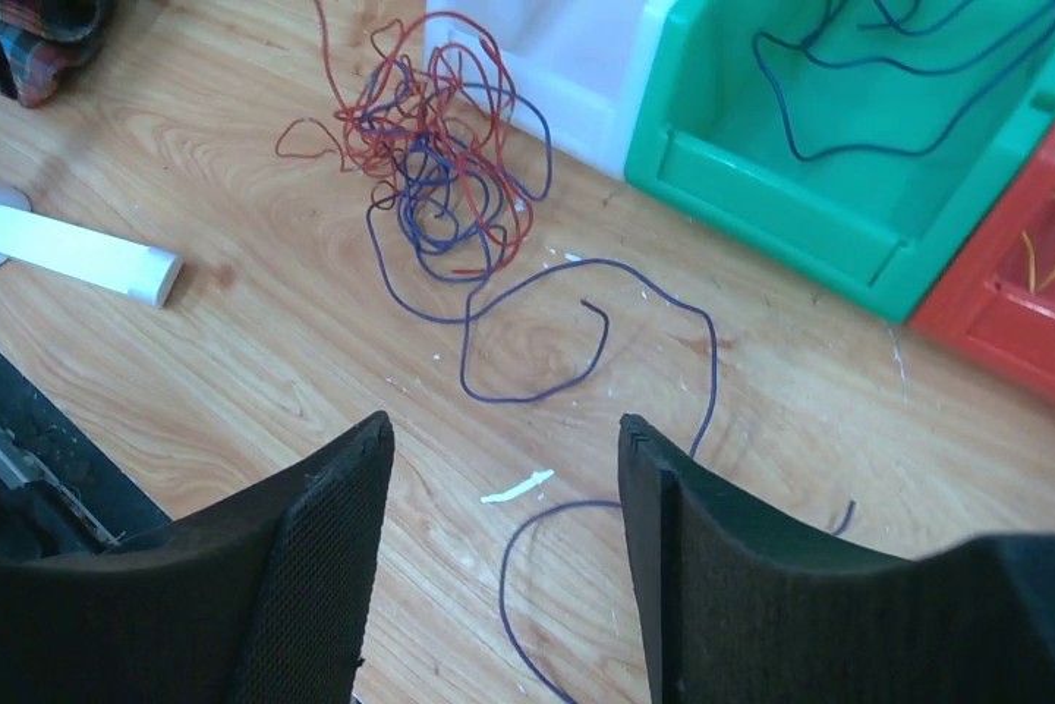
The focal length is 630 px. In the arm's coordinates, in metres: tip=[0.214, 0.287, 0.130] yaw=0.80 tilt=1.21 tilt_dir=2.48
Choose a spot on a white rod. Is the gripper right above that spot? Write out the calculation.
White rod: pixel (54, 248)
Going straight down, the gripper lands at: (598, 487)
Offset right in the image ≈ -0.313 m
Offset up in the image ≈ 0.143 m
Image right, in the arm's axes = (cos(yaw), sin(yaw)) = (cos(0.80), sin(0.80)) = (0.697, 0.717)
Image up, in the arm's axes = (-sin(yaw), cos(yaw)) = (-0.717, 0.697)
Move = offset right × image right + offset up × image up = -0.313 × (0.697, 0.717) + 0.143 × (-0.717, 0.697) = (-0.321, -0.125) m
Target = tip + move = (0.214, 0.287) + (-0.321, -0.125) = (-0.107, 0.162) m
Length of the move = √((-0.321)² + (-0.125)²) = 0.344 m
Lined up (within 0.02 m)? 0.344 ≥ 0.02, so no
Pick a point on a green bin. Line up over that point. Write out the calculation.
Green bin: pixel (752, 222)
Going straight down, the gripper lands at: (598, 487)
Offset right in the image ≈ 0.069 m
Offset up in the image ≈ 0.093 m
Image right, in the arm's axes = (cos(yaw), sin(yaw)) = (cos(0.80), sin(0.80)) = (0.697, 0.717)
Image up, in the arm's axes = (-sin(yaw), cos(yaw)) = (-0.717, 0.697)
Move = offset right × image right + offset up × image up = 0.069 × (0.697, 0.717) + 0.093 × (-0.717, 0.697) = (-0.019, 0.114) m
Target = tip + move = (0.214, 0.287) + (-0.019, 0.114) = (0.195, 0.401) m
Length of the move = √((-0.019)² + 0.114²) = 0.116 m
Lined up before the move (within 0.02 m)? 0.116 ≥ 0.02, so no
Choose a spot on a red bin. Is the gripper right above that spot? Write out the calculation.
Red bin: pixel (1002, 317)
Going straight down, the gripper lands at: (598, 487)
Offset right in the image ≈ 0.139 m
Offset up in the image ≈ 0.044 m
Image right, in the arm's axes = (cos(yaw), sin(yaw)) = (cos(0.80), sin(0.80)) = (0.697, 0.717)
Image up, in the arm's axes = (-sin(yaw), cos(yaw)) = (-0.717, 0.697)
Move = offset right × image right + offset up × image up = 0.139 × (0.697, 0.717) + 0.044 × (-0.717, 0.697) = (0.065, 0.130) m
Target = tip + move = (0.214, 0.287) + (0.065, 0.130) = (0.279, 0.417) m
Length of the move = √(0.065² + 0.130²) = 0.145 m
Lined up (within 0.02 m)? 0.145 ≥ 0.02, so no
